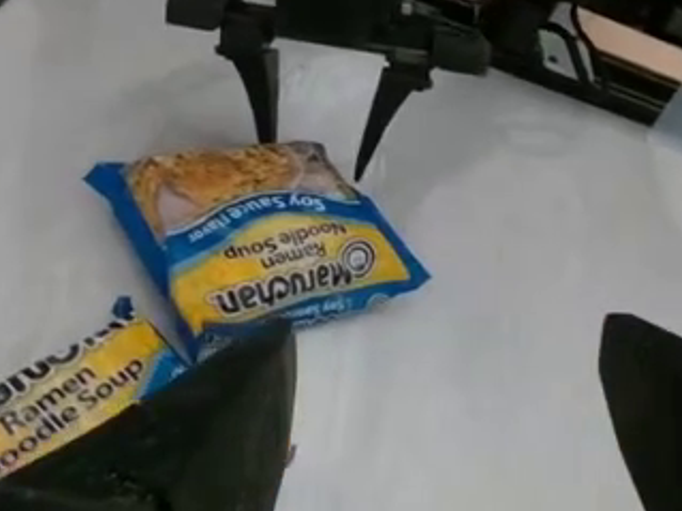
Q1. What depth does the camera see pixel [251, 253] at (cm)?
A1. The camera is 34 cm from pixel [251, 253].

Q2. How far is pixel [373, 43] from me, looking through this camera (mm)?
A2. Its depth is about 367 mm.

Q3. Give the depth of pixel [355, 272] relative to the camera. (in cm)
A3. The camera is 36 cm from pixel [355, 272].

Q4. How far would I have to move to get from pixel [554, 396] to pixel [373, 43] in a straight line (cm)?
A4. roughly 22 cm

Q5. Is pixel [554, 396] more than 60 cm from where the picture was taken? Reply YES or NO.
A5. NO

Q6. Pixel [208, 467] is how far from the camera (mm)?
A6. Approximately 69 mm.

